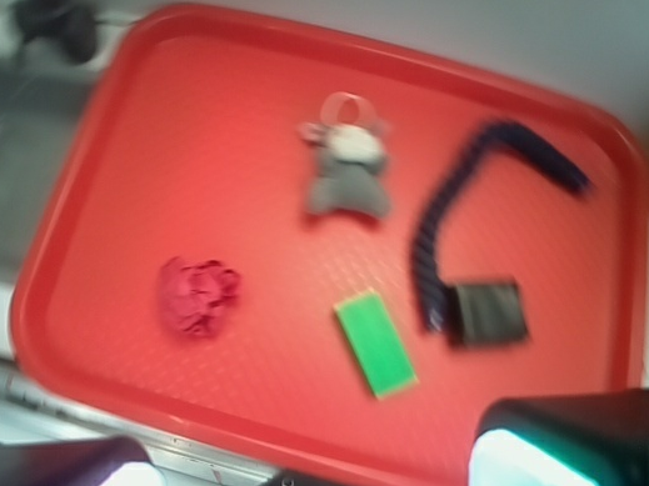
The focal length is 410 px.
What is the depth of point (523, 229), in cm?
29.4
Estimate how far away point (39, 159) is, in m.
0.297
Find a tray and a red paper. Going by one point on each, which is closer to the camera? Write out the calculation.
Tray: pixel (169, 128), depth ≈ 28.9 cm
Red paper: pixel (196, 294), depth ≈ 25.8 cm
Compare the depths: 25.8 < 28.9
Answer: red paper
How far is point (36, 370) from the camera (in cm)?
24.7
